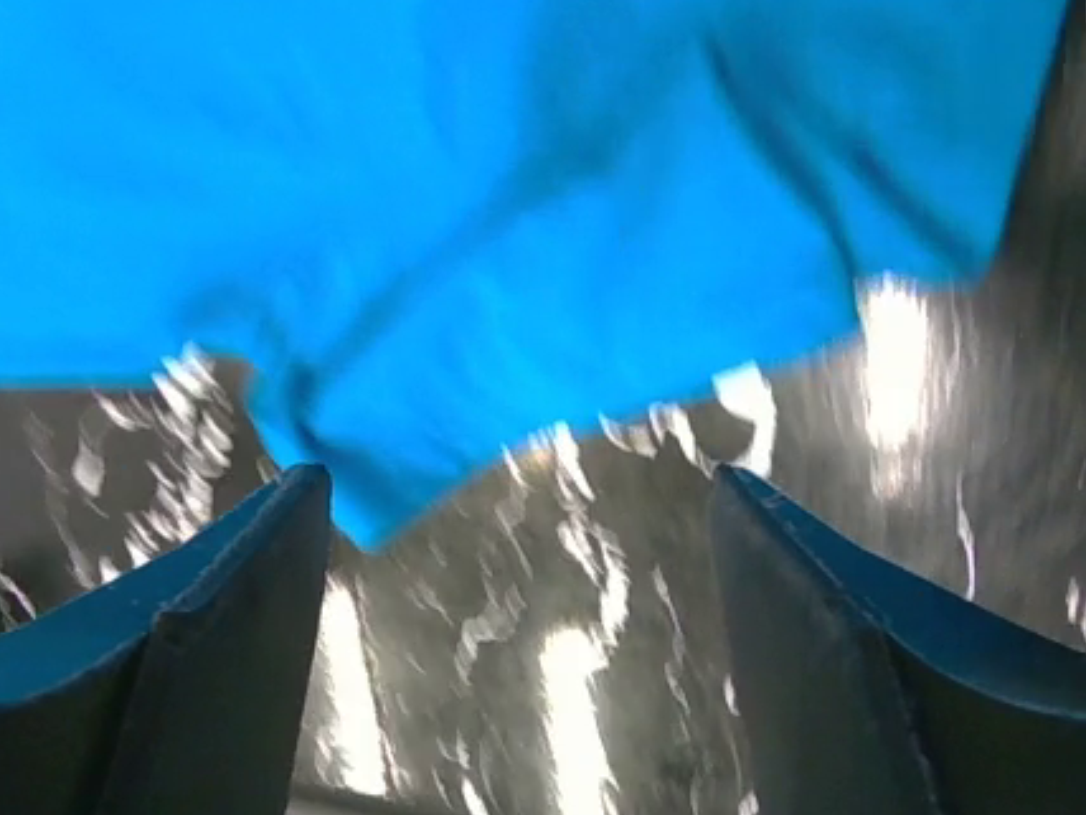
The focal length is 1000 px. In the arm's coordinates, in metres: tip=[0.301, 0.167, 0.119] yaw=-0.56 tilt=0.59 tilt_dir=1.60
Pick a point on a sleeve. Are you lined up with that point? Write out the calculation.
Sleeve: at (392, 120)
Spot straight below the gripper: (662, 295)
Offset right in the picture ≈ -0.072 m
Offset up in the picture ≈ 0.035 m
Picture right, in the arm's axes = (cos(yaw), sin(yaw)) = (cos(-0.56), sin(-0.56)) = (0.847, -0.531)
Picture up, in the arm's axes = (-sin(yaw), cos(yaw)) = (0.531, 0.847)
Move = offset right × picture right + offset up × picture up = -0.072 × (0.847, -0.531) + 0.035 × (0.531, 0.847) = (-0.042, 0.068) m
Goal = tip + move = (0.301, 0.167) + (-0.042, 0.068) = (0.259, 0.235) m
Distance to move = √((-0.042)² + 0.068²) = 0.080 m
Lined up (within 0.02 m)? 0.080 ≥ 0.02, so no
